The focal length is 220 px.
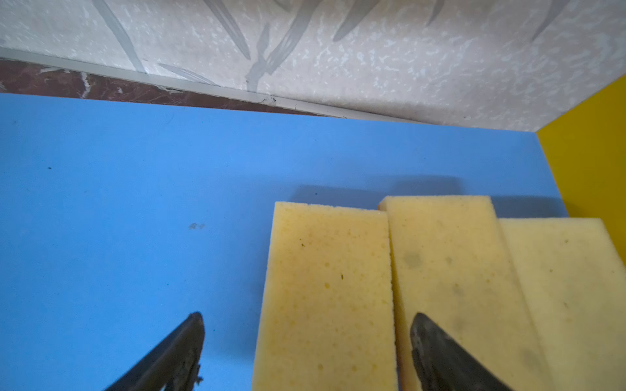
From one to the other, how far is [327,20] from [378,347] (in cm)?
33.4

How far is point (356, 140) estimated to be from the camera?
6.98 inches

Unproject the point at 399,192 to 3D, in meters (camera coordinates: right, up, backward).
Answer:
(0.071, 0.003, -0.164)

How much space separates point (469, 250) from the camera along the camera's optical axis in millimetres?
132

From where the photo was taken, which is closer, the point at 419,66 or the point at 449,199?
the point at 449,199

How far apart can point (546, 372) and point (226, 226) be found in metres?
0.192

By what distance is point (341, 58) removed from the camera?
324 mm

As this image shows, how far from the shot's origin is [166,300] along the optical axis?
0.431ft

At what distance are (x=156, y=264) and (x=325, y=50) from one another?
0.322 meters

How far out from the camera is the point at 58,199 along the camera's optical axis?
0.489 ft

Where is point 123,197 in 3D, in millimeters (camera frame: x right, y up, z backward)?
(-125, 0, -152)

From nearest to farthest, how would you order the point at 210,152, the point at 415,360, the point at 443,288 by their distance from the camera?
the point at 415,360
the point at 443,288
the point at 210,152

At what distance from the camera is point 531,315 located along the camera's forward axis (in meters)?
0.122

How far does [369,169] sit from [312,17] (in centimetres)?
23.2

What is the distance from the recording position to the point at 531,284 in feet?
0.420

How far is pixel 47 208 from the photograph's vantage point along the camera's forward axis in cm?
14.7

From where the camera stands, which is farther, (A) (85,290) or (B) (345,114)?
(B) (345,114)

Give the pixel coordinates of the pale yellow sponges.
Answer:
(325,287)
